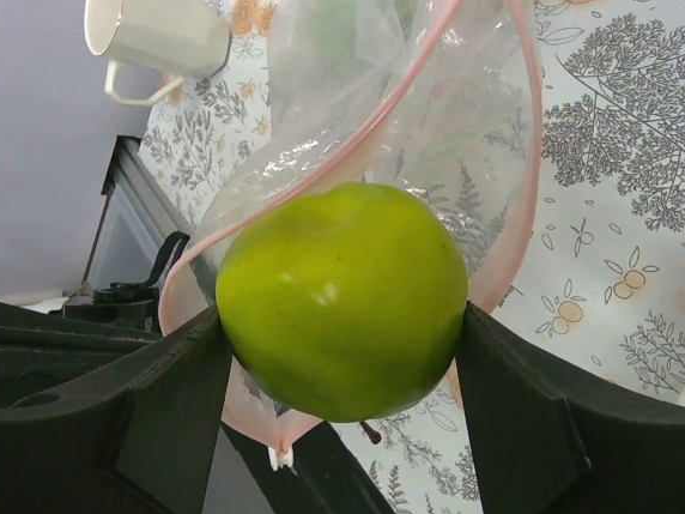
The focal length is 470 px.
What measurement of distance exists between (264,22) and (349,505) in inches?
16.85

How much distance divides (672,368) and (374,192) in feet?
0.643

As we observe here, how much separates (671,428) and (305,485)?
403 millimetres

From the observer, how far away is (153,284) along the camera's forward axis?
17.08 inches

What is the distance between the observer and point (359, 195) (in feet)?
0.416

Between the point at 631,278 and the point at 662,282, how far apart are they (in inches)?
0.54

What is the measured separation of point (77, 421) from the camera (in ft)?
0.209

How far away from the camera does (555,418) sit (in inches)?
3.01

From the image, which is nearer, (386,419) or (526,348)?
(526,348)

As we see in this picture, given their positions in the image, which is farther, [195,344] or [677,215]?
[677,215]

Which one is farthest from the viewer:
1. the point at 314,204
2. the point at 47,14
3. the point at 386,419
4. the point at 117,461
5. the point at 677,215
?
the point at 47,14

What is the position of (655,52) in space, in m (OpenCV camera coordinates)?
(0.157, -0.103, 0.230)

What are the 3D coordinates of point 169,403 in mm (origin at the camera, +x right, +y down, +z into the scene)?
(-35, 29, 94)

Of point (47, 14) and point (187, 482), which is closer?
point (187, 482)

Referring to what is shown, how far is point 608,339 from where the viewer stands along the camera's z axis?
0.245m

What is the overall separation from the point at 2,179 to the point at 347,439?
0.529 metres

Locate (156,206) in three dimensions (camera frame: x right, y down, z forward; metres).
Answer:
(-0.229, -0.062, 0.580)

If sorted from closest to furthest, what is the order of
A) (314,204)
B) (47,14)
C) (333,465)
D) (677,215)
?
(314,204) → (677,215) → (333,465) → (47,14)

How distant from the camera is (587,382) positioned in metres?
0.083

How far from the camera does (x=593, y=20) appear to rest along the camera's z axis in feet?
0.816

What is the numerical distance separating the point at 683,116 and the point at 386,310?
0.678 ft

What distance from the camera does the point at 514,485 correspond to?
0.316ft

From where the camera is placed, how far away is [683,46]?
22.2 cm
